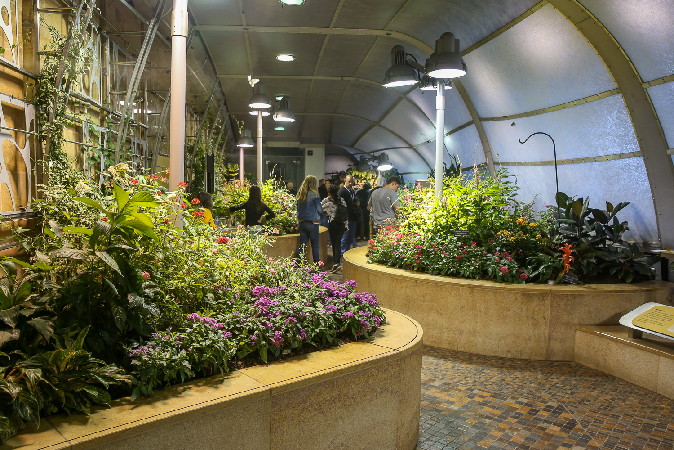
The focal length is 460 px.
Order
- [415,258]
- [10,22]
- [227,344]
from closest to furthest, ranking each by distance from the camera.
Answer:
1. [227,344]
2. [10,22]
3. [415,258]

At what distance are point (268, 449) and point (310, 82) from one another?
12.1m

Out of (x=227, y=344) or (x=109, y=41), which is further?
(x=109, y=41)

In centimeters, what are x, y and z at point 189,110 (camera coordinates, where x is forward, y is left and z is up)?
(1177, 375, 291)

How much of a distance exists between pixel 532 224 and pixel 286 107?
851 centimetres

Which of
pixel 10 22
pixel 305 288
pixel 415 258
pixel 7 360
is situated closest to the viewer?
pixel 7 360

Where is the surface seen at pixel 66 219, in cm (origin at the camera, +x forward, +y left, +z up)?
(356, 209, 4)

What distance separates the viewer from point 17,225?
14.3ft

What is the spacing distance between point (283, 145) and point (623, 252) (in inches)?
689

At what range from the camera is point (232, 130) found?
63.9 ft

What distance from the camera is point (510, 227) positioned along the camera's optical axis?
17.8 ft

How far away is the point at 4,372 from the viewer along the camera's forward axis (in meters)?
1.90

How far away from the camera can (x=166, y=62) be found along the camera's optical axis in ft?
28.0

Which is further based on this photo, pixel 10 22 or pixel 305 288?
pixel 10 22

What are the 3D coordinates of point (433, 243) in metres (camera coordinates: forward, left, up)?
(5.64, -1.18, -0.23)

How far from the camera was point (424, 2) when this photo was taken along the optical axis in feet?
25.7

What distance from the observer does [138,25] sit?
695 centimetres

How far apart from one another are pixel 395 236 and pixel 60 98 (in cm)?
417

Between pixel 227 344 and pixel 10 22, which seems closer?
pixel 227 344

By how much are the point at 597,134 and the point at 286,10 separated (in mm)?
5663

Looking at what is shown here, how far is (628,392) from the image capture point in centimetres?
389

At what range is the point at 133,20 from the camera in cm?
682

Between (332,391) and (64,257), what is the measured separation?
1470 mm
